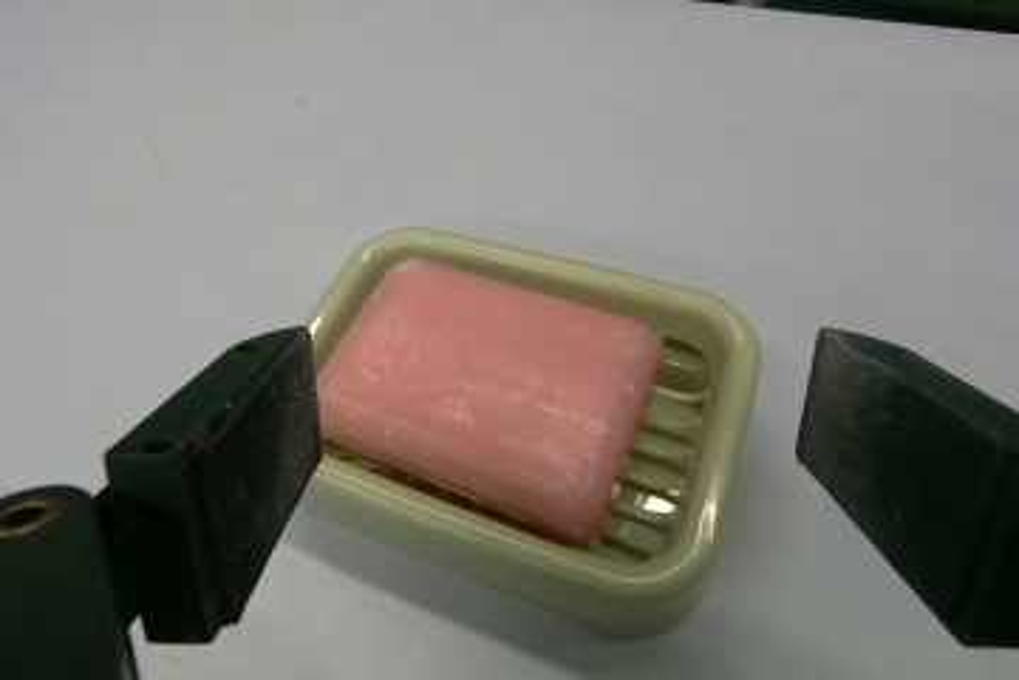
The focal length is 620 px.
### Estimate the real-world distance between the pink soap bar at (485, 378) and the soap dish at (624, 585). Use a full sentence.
Measured point to point, the pink soap bar at (485, 378) and the soap dish at (624, 585) are 2.1 in apart.

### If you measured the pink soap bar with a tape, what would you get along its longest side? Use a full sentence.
At its longest, the pink soap bar measures roughly 3.0 in.

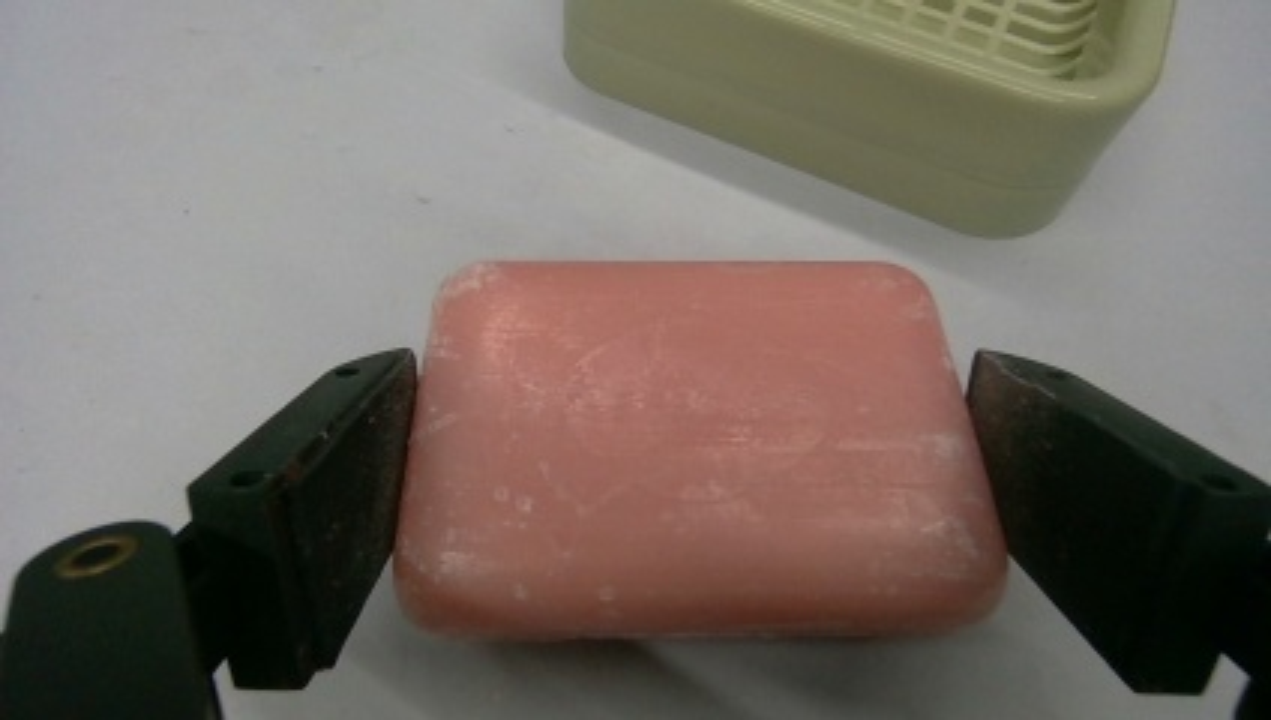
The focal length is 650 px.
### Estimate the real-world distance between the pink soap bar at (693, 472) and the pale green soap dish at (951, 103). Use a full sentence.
Measured point to point, the pink soap bar at (693, 472) and the pale green soap dish at (951, 103) are 3.6 in apart.

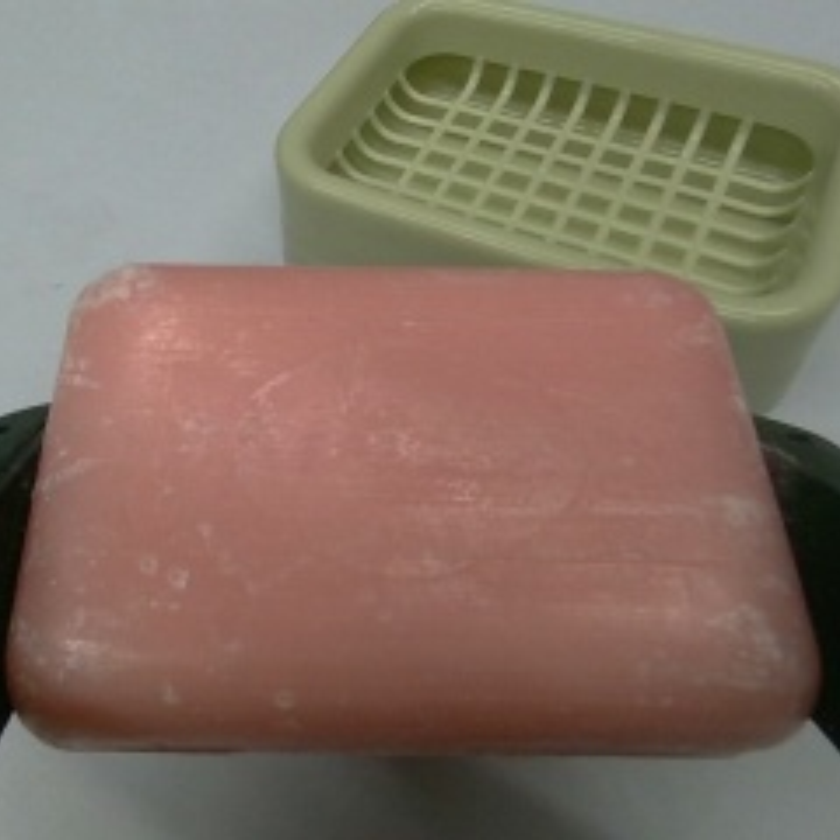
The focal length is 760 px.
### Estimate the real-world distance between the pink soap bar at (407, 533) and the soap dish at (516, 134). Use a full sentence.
Measured point to point, the pink soap bar at (407, 533) and the soap dish at (516, 134) are 6.1 in apart.

